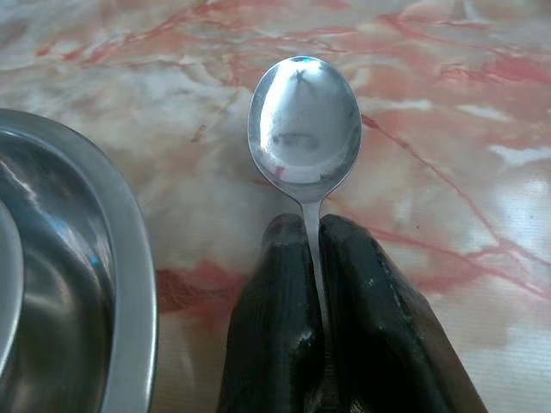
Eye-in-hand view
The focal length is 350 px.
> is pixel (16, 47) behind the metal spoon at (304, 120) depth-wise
yes
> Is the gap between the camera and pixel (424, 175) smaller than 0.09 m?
no
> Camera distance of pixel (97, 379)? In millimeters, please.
106
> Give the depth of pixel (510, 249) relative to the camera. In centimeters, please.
12.1
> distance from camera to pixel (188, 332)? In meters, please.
0.112
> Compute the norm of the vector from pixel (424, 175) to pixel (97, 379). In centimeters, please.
13.7
